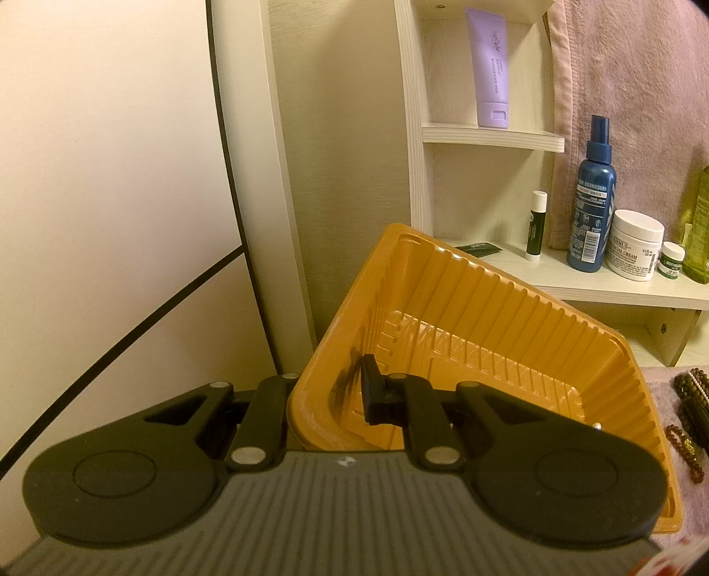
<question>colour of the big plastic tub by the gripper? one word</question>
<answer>yellow</answer>
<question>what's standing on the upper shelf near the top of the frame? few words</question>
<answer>a squeeze tube with a flip cap</answer>
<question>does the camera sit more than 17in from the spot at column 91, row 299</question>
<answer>Nope.</answer>
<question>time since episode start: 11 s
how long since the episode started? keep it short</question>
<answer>11 s</answer>
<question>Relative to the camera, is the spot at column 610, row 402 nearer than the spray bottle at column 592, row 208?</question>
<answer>Yep.</answer>
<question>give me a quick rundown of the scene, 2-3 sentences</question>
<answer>A black gripper is at the bottom of the view, with a ribbed plastic tub tilted up right behind it. Behind that is a small shelf unit holding toiletries such as bottles, a jar and a tube, with a towel hanging at the right. Pale panels with dark seams fill the left side.</answer>
